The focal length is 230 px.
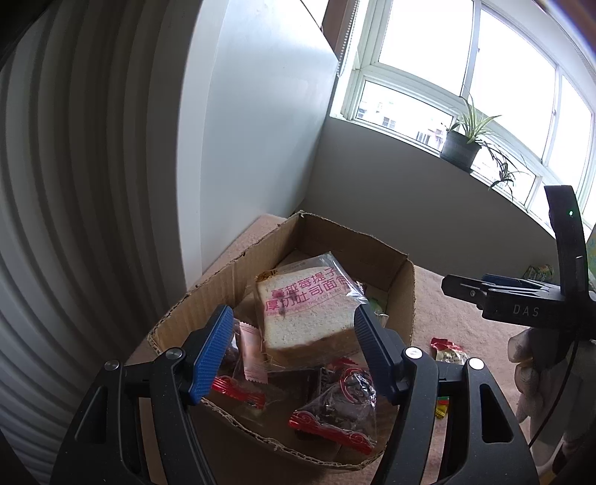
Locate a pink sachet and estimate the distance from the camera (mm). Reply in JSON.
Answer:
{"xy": [251, 351], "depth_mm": 154}

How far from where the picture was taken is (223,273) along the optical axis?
0.631 feet

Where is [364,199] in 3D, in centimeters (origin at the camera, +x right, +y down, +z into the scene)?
(25.3, -17.1, 77.9)

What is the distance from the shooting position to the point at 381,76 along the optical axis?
1058 millimetres

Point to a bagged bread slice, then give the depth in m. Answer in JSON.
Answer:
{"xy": [305, 310], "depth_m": 0.178}

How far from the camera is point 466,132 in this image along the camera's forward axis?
55.0 centimetres

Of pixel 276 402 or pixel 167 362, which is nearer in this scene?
pixel 167 362

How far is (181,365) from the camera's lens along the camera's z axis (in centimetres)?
6.8

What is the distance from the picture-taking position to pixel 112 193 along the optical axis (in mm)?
204

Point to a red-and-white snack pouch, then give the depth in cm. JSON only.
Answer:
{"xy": [449, 349], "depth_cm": 22.2}

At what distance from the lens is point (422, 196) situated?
2.313 ft

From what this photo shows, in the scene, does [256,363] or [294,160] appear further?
[294,160]

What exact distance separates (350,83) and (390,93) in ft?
0.902

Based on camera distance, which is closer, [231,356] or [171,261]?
[231,356]

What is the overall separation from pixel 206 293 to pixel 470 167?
90.2 centimetres

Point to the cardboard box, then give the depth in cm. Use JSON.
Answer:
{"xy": [408, 299], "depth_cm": 22.1}

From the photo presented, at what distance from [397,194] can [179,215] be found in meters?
0.736

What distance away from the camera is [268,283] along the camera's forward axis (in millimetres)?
219

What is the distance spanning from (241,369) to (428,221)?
81.8 centimetres

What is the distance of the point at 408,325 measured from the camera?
18.5cm

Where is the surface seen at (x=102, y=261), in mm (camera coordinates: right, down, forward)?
(-260, 18, 232)
